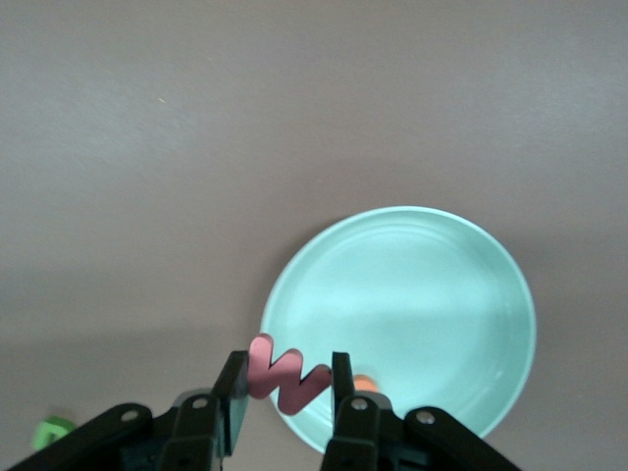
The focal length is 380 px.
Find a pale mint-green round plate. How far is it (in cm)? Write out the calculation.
Pixel: (408, 288)
Edges: (296, 256), (531, 363)
Size in pixels = √((531 - 296)² + (363 - 256)²) = 258 px
Physical size ≈ 18.9 cm
Distance = focal length × physical size / size in pixels = 380 × 18.9 / 258 = 27.8 cm
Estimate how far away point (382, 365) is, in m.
0.29
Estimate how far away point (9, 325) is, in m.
0.28
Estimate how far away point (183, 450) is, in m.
0.09
